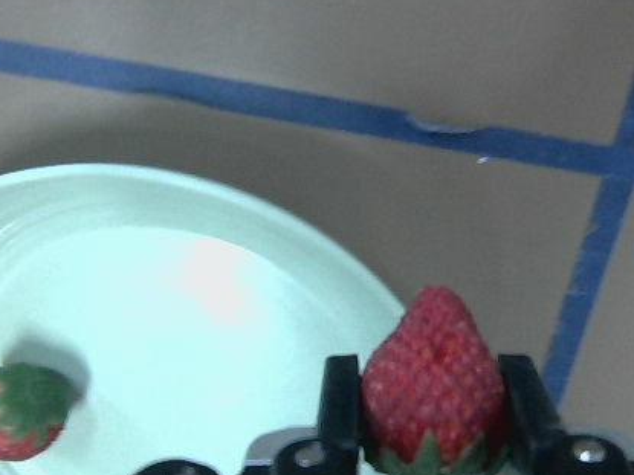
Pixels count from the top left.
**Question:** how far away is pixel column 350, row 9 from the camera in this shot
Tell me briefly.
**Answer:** Looks like 7.5 inches.

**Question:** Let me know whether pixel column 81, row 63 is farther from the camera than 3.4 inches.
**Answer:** Yes

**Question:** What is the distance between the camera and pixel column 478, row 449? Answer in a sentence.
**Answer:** Pixel column 478, row 449 sits about 5.3 inches away.

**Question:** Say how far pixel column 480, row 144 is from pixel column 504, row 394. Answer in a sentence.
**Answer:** It's about 3.4 inches.

